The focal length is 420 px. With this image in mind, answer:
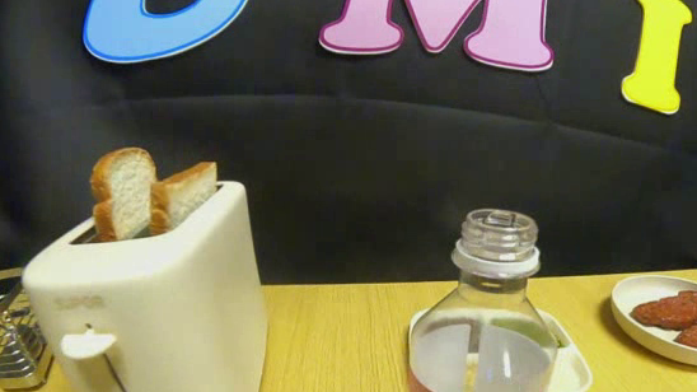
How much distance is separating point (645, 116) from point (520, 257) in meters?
0.698

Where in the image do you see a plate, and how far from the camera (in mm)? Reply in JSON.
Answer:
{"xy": [686, 318], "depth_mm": 328}

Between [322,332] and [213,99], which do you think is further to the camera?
[213,99]

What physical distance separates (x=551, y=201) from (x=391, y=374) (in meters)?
0.445

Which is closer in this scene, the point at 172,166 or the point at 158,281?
the point at 158,281

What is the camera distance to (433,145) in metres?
0.570

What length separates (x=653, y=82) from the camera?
594 millimetres

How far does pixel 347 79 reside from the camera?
1.774ft

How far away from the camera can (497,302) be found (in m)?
0.130

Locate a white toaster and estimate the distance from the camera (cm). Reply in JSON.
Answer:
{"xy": [154, 335], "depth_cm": 18.6}

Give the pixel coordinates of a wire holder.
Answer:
(5,330)

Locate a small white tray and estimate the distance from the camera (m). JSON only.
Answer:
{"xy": [570, 369], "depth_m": 0.281}

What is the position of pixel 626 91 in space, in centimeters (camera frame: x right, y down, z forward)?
(45.5, -23.6, 59.1)

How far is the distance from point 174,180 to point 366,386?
23.2 cm

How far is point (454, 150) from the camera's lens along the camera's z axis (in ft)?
1.887

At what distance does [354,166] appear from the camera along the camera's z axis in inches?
22.23

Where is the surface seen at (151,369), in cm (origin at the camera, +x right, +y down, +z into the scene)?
(-11.4, 9.4, 18.9)

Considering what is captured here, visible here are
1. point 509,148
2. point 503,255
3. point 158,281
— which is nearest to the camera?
point 503,255

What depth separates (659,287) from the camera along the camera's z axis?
0.414 meters

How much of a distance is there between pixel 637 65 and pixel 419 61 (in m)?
0.405

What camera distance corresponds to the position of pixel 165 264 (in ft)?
0.625
